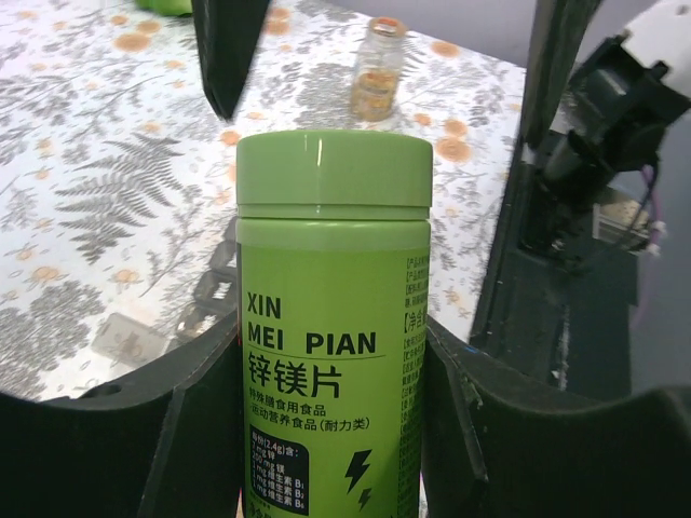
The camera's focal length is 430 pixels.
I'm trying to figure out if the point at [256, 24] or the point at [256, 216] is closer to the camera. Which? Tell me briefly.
The point at [256, 216], I think.

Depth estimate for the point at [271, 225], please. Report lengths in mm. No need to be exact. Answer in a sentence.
It's about 89 millimetres away.

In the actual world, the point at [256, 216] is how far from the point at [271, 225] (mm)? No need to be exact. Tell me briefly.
~5 millimetres

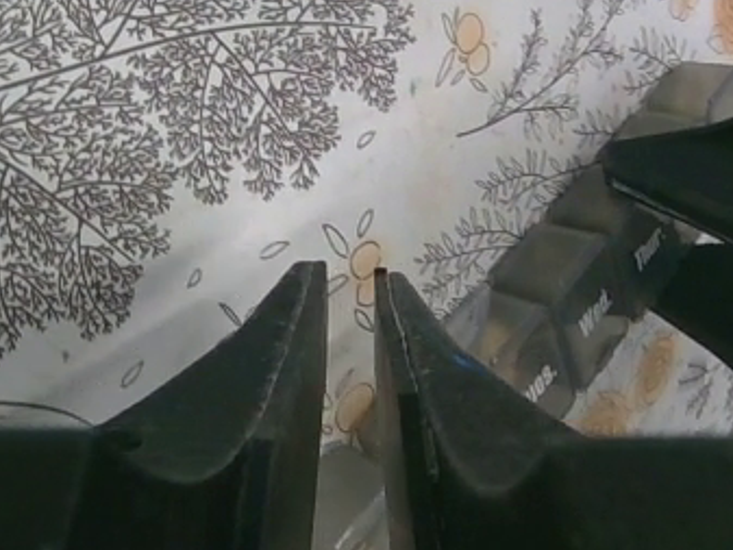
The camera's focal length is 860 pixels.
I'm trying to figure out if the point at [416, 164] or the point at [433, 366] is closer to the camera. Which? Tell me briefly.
The point at [433, 366], I think.

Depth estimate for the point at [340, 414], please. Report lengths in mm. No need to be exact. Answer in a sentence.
It's about 206 millimetres away.

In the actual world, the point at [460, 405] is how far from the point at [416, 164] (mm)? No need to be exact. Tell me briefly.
~121 millimetres

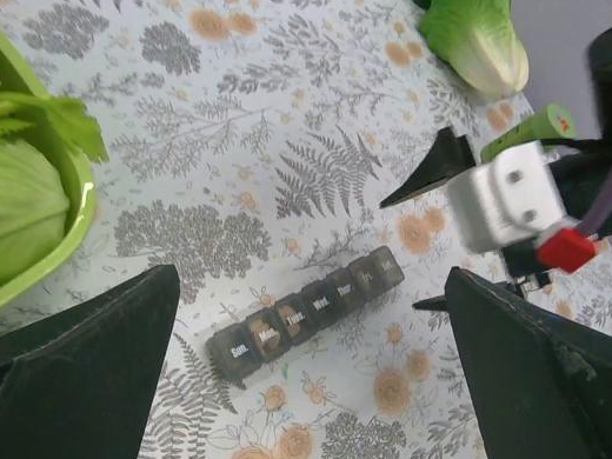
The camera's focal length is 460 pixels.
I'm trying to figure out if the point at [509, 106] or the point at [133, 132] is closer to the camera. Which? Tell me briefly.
The point at [133, 132], I think.

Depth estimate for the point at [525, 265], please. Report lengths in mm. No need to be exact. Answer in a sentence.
It's about 257 millimetres away.

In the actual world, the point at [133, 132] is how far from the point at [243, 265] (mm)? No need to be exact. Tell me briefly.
~149 millimetres

